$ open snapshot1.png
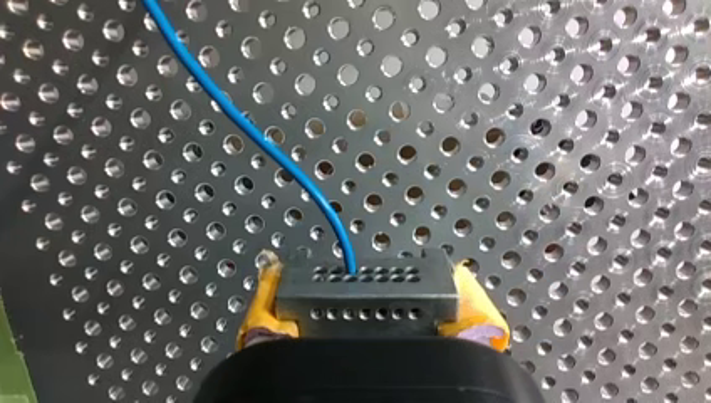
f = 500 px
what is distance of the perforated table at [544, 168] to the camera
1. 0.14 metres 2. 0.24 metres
2
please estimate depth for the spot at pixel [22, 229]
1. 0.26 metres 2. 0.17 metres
1
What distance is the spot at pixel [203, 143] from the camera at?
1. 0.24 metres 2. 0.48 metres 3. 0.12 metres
1
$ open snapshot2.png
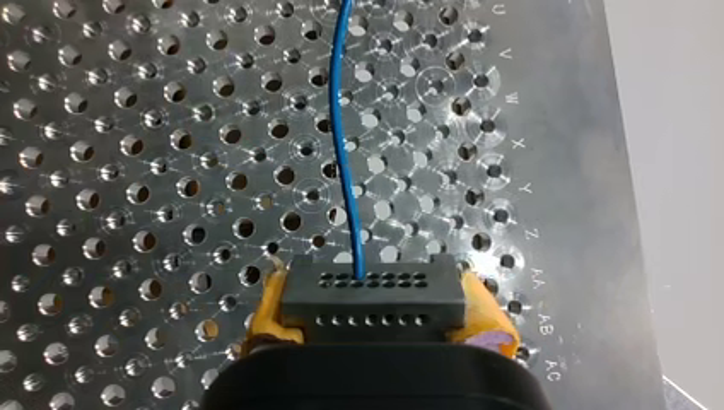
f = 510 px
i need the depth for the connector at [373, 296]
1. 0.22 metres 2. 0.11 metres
2
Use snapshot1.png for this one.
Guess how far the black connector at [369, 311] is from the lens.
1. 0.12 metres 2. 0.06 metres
1
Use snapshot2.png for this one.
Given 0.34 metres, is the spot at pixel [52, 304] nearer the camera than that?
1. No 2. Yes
2
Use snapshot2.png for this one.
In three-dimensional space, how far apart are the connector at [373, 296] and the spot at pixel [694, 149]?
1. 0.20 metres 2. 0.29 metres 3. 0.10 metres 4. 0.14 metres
1
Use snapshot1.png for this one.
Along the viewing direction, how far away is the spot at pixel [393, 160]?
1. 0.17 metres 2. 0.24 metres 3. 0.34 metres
2
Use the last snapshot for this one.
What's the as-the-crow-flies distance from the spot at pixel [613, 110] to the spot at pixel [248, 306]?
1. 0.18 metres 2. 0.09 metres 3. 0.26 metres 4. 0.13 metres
1
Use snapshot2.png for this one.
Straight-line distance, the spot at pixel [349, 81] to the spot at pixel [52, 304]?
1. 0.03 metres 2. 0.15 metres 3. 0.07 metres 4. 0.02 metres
2
